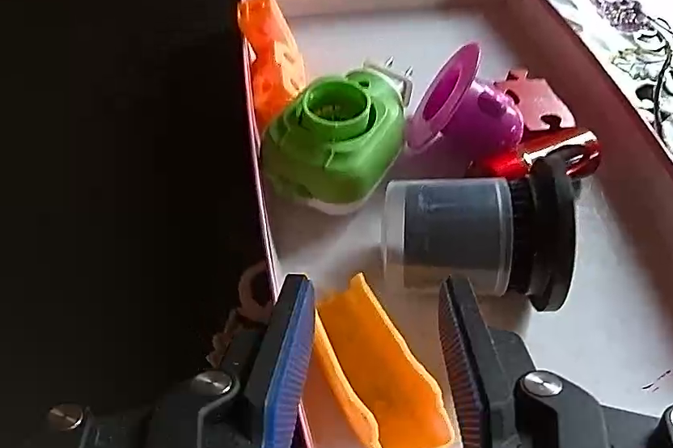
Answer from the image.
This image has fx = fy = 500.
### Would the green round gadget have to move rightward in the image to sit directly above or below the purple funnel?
yes

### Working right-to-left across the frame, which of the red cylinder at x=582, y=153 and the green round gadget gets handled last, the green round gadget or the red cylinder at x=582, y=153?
the green round gadget

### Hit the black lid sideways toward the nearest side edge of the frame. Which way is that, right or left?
right

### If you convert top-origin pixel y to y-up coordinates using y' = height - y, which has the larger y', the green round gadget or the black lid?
the green round gadget

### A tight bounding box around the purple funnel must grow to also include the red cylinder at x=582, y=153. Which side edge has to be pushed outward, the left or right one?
right

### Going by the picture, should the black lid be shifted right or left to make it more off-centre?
right

